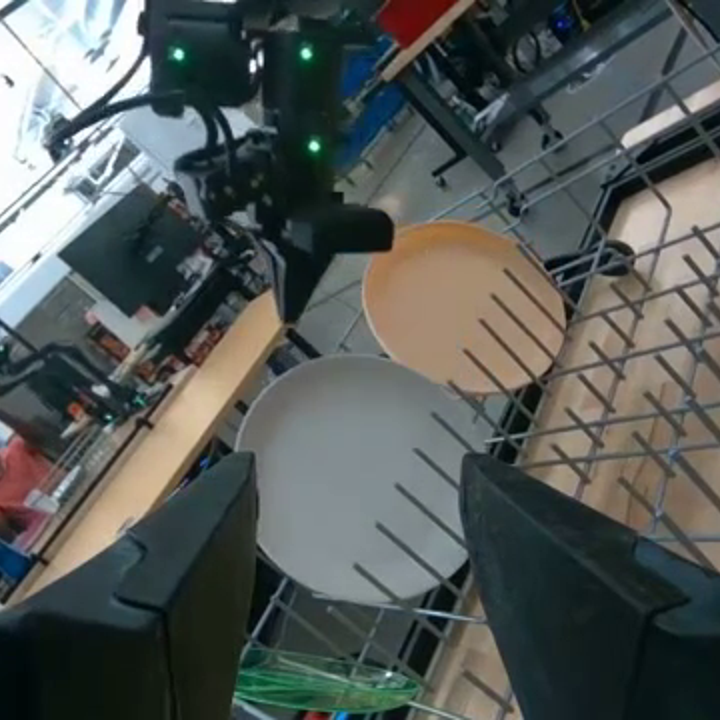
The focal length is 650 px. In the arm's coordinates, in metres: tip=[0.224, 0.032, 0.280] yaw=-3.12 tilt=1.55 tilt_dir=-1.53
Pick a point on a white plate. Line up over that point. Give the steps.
White plate: at (339, 421)
Going straight down, the gripper lands: below the picture
Error right in the picture ≈ -0.103 m
Error up in the picture ≈ 0.367 m
Picture right, in the arm's axes = (cos(yaw), sin(yaw)) = (cos(-3.12), sin(-3.12)) = (-1.000, -0.022)
Picture up, in the arm's axes = (-sin(yaw), cos(yaw)) = (0.022, -1.000)
Move = error right × picture right + error up × picture up = -0.103 × (-1.000, -0.022) + 0.367 × (0.022, -1.000) = (0.111, -0.365) m
Target = tip + move = (0.224, 0.032) + (0.111, -0.365) = (0.335, -0.333) m
Distance to move = √(0.111² + (-0.365)²) = 0.382 m
Lined up to begin with (within 0.02 m)? 0.382 ≥ 0.02, so no
